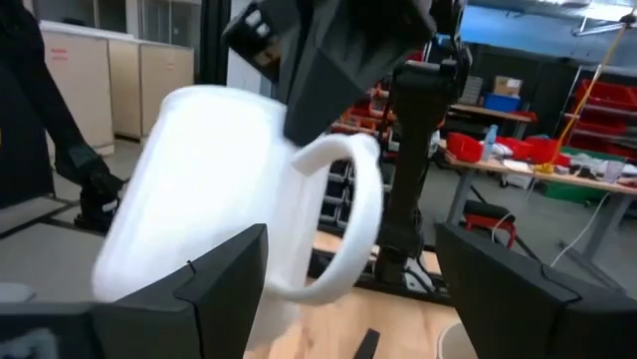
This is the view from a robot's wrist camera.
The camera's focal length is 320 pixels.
The off-center distance of the handle from the gripper centerline is 0.6 centimeters to the left.
Depth-wise, along the approach, the handle lies in front of the fingers by 1.2 centimeters.
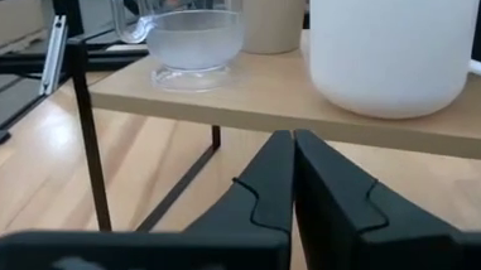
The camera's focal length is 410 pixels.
The off-center distance of the handle at (131, 35) from the gripper centerline is 8.0 centimeters to the left.
Depth-wise, along the approach, the handle at (131, 35) lies in front of the fingers by 13.5 centimeters.
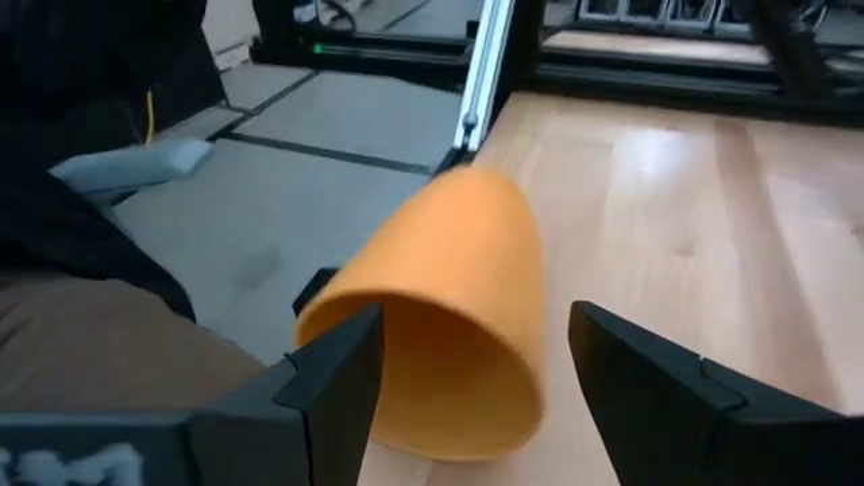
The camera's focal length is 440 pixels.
The off-center distance of the orange cup from the gripper centerline is 0.7 centimeters to the left.
Depth-wise, along the approach, the orange cup lies in front of the fingers by 1.6 centimeters.
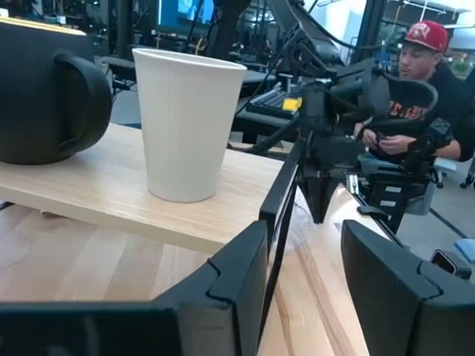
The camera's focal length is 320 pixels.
The off-center distance of the dark mug from the gripper centerline is 18.1 centimeters to the left.
Depth-wise, along the approach, the dark mug lies in front of the fingers by 13.4 centimeters.
